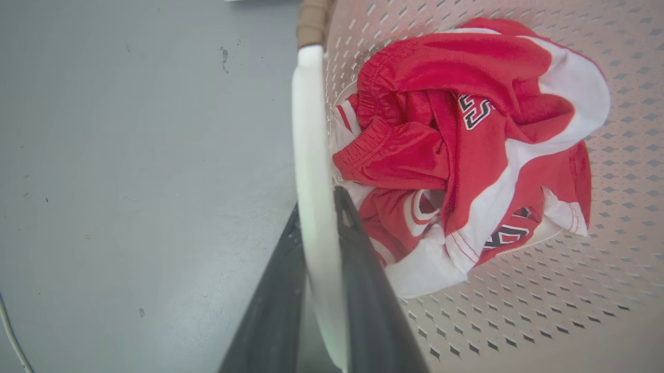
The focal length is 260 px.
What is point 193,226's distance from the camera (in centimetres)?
23.8
